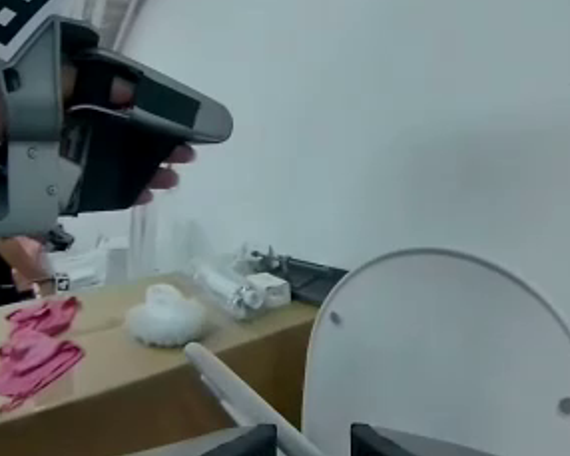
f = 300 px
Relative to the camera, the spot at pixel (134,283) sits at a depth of 86.4cm.
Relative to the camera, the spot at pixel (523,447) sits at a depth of 18.2cm.
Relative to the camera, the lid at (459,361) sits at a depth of 24.6cm.
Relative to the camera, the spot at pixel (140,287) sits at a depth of 81.3cm.
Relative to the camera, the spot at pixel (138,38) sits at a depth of 228.2cm.
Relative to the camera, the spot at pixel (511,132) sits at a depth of 37.3cm.
